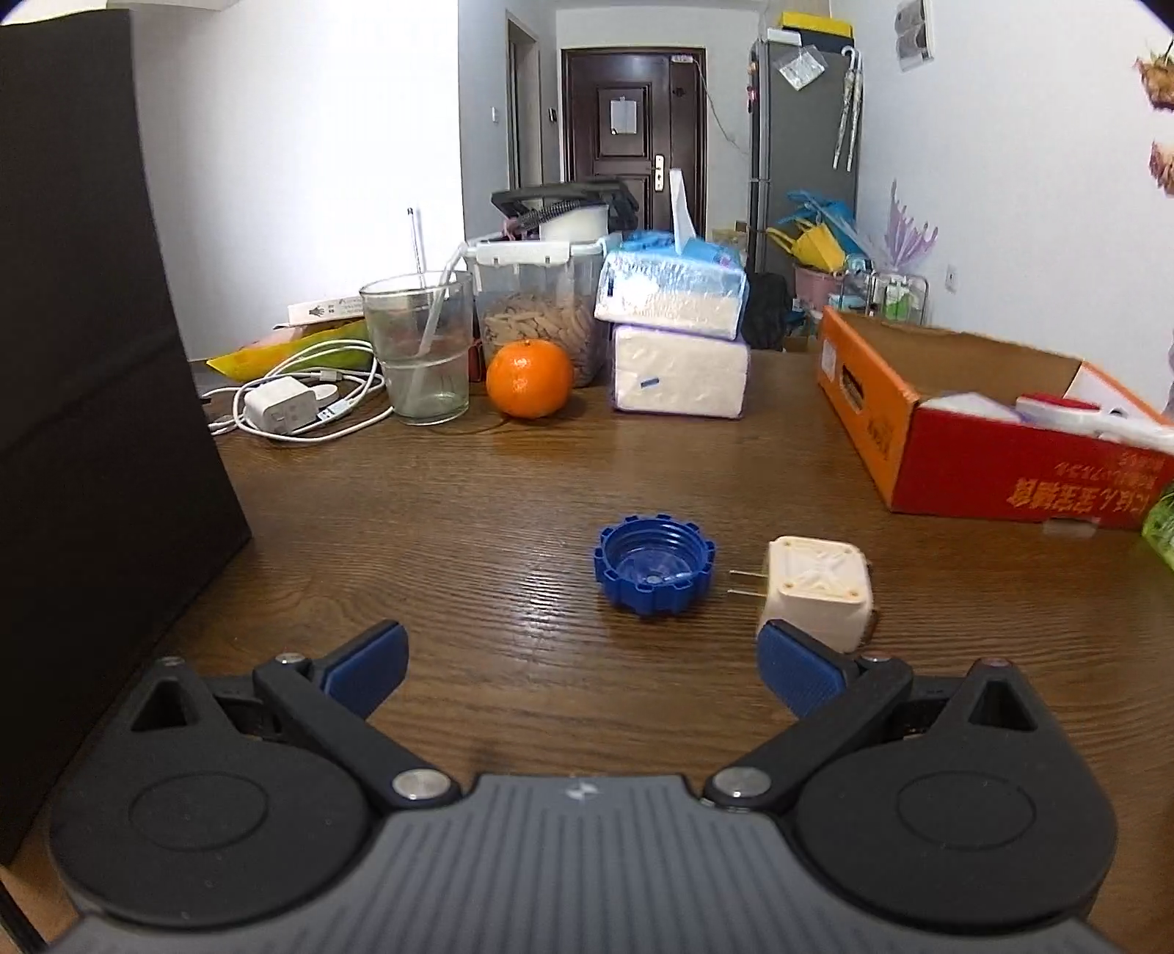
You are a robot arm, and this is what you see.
What width must the gripper clear to close on the blue bottle cap? Answer in a sentence. The blue bottle cap is approximately 2.0 inches in width.
how far is it the blue bottle cap near (x=654, y=565) to the cream plug adapter near (x=819, y=591)
Answer in a sentence. The blue bottle cap and the cream plug adapter sit about 3.1 inches from each other.
